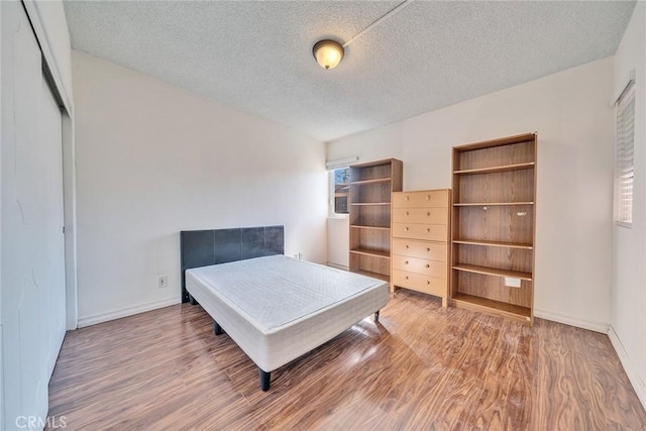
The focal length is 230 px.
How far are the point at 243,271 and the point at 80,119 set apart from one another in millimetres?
2062

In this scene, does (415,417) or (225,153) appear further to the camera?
(225,153)

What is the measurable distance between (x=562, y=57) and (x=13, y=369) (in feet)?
12.9

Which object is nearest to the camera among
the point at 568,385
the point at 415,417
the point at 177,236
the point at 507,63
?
the point at 415,417

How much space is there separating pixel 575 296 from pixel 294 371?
105 inches

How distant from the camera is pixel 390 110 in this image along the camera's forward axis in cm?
312

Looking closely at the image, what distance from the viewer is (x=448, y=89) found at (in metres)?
2.58

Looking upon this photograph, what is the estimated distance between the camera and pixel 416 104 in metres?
2.94

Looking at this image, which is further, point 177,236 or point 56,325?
point 177,236

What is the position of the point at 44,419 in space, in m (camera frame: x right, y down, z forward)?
(-1.40, 1.03, 1.17)

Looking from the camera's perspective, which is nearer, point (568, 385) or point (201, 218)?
point (568, 385)

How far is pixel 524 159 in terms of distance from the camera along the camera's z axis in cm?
243

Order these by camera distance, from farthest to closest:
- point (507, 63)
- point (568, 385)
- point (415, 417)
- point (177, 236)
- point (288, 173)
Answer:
point (288, 173) → point (177, 236) → point (507, 63) → point (568, 385) → point (415, 417)

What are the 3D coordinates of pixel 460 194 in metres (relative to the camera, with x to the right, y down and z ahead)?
(1.67, -0.26, 2.81)

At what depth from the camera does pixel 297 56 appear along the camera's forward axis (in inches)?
81.7

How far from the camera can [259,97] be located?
2.83 meters

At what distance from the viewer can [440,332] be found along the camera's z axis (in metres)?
2.10

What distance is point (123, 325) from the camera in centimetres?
217

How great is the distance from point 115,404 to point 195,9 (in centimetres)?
255

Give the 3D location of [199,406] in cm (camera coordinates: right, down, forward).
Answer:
(-70, 108, 131)

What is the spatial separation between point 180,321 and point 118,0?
2.60 meters

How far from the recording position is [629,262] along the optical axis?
5.46ft

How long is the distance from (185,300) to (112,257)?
2.80 feet
